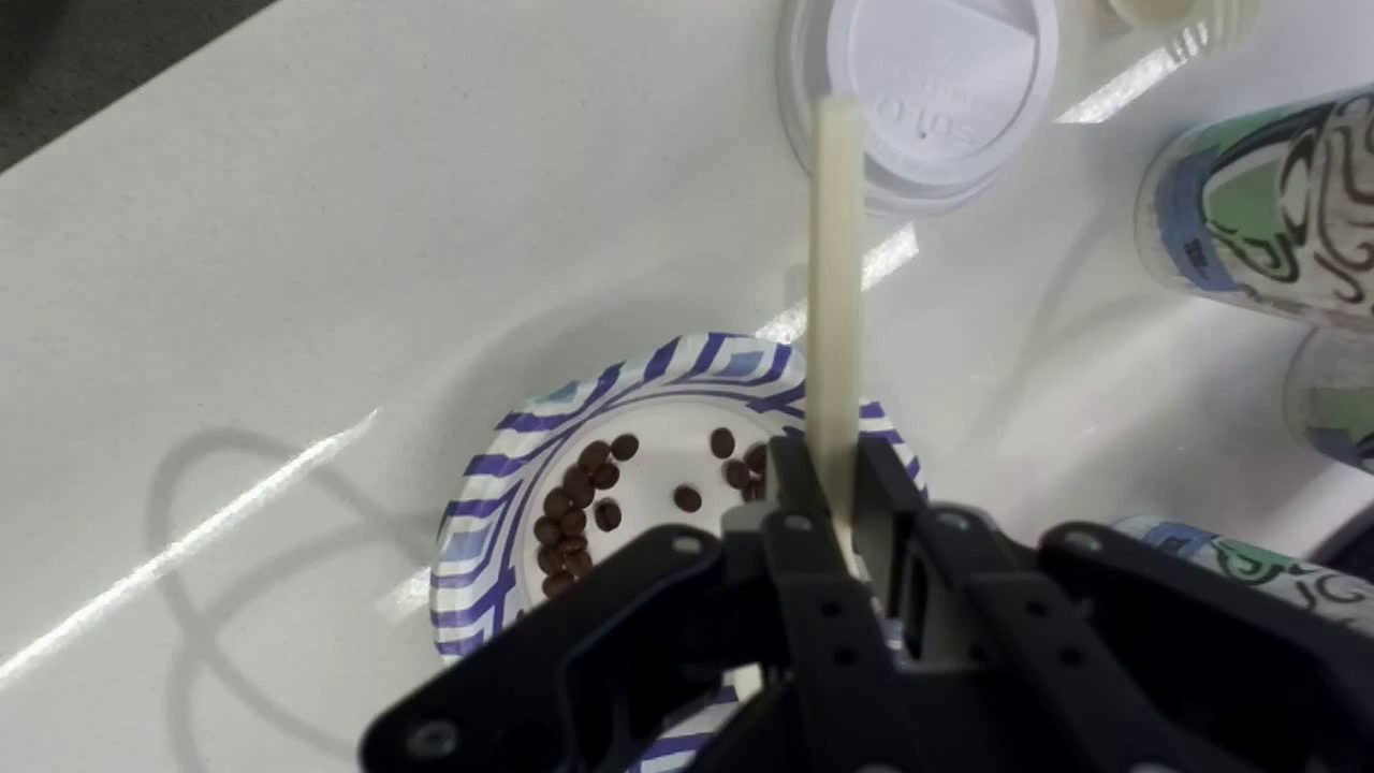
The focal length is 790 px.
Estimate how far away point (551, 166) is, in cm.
22.3
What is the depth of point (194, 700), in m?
0.230
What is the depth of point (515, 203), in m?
0.222
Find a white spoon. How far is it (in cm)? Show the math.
Position in the image: (835, 268)
Opposite edges: (807, 324), (861, 326)
Apparent size = sqrt((861 - 807)^2 + (326 - 324)^2) = 54 px
Actual size ≈ 1.1 cm
Depth = focal length * actual size / apparent size = 790 * 1.1 / 54 = 16.1 cm
